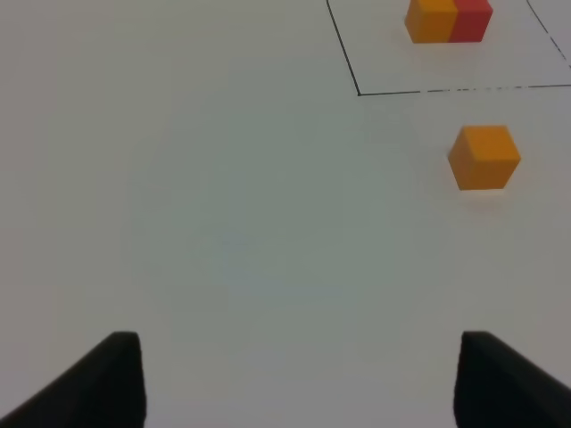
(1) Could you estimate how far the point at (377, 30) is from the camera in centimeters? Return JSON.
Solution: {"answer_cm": 61.9}
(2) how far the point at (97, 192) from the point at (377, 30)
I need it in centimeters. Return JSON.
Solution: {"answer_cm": 36.4}
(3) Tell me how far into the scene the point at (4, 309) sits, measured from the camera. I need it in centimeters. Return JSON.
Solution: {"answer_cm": 38.0}
